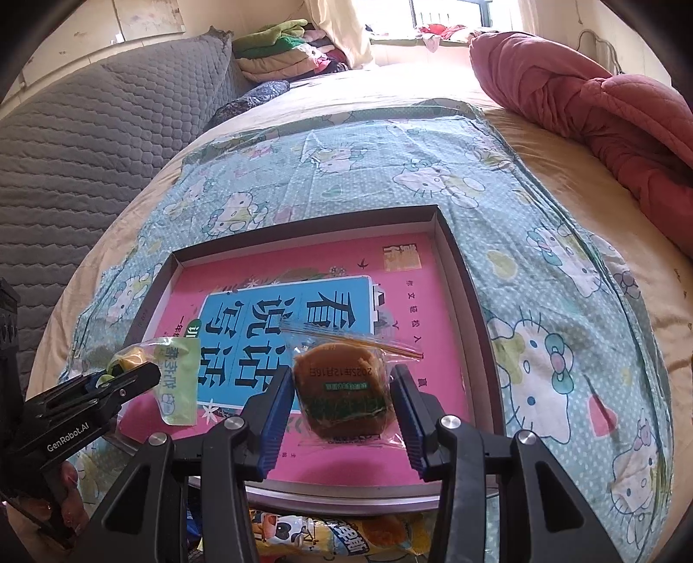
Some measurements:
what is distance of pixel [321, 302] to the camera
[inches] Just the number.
8.5
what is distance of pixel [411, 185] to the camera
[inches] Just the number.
11.7
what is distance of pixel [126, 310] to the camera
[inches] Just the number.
10.4
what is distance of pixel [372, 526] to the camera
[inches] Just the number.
3.8
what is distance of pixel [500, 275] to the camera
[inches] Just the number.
7.9
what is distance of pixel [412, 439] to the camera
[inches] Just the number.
3.1
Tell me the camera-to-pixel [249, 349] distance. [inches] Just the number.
7.9
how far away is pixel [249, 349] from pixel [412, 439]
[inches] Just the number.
6.2
